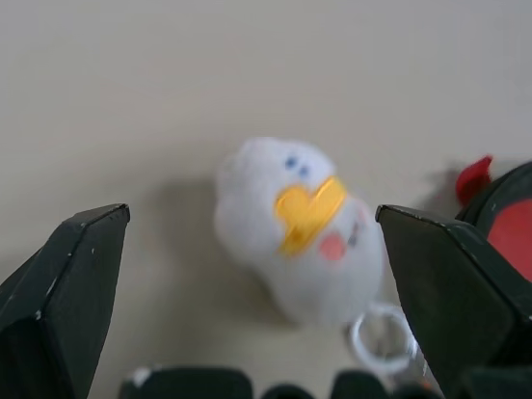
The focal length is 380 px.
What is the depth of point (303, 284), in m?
0.125
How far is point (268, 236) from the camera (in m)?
0.124
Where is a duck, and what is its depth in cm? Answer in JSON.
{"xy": [301, 226], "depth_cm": 12.3}
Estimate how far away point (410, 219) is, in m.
0.089
